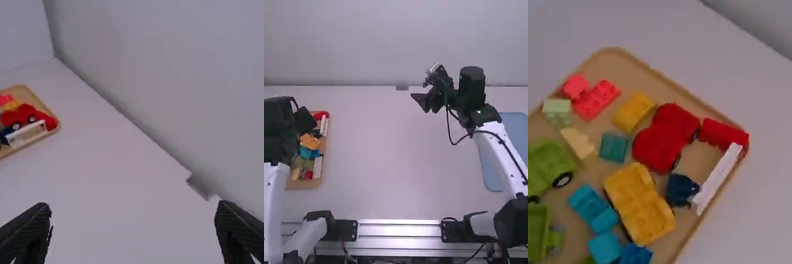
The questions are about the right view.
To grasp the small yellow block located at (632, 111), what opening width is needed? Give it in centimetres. approximately 3.6 cm
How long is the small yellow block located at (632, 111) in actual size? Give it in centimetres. approximately 6.1 cm
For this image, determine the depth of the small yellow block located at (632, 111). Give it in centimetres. approximately 42.7 cm
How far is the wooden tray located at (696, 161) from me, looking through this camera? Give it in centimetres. approximately 43.2 cm
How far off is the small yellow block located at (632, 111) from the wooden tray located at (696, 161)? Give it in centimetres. approximately 10.9 cm
